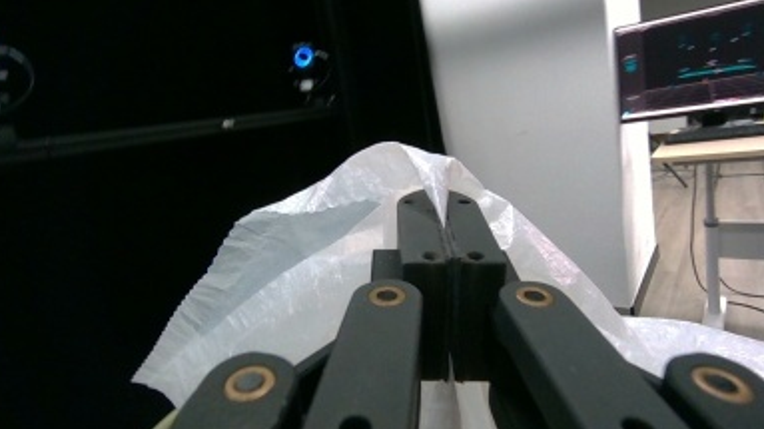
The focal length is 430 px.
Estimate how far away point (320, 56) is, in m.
1.52
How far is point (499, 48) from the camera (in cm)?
178.4
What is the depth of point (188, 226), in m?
1.20
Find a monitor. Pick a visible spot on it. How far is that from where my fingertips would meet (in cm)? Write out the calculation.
Where the fingertips would meet: at (430, 234), depth ~ 11.2 cm
Monitor: at (719, 52), depth ~ 147.7 cm
Forward = object depth - fingertip depth = 147.7 - 11.2 = 136.5 cm
Right of the fingertips ~ 110.6 cm
Down from the fingertips ~ -52.2 cm
Straight-line distance = sqrt(forward**2 + right**2 + down**2) = sqrt(136.5**2 + 110.6**2 + (-52.2)**2) = 183.3 cm
